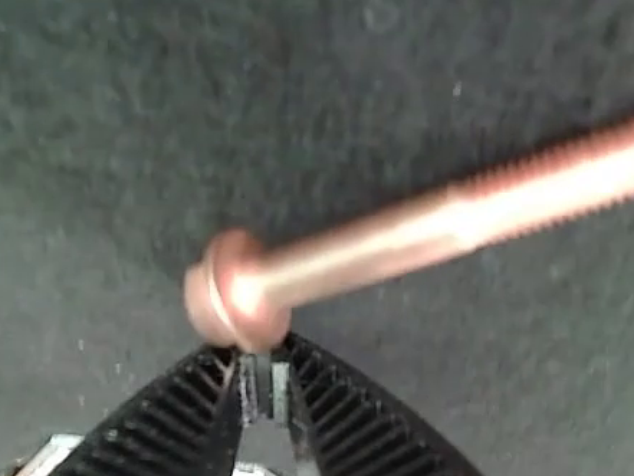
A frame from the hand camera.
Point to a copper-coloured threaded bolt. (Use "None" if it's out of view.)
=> (452, 213)
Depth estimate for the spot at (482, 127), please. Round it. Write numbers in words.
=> three inches
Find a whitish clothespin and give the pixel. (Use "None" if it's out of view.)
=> None
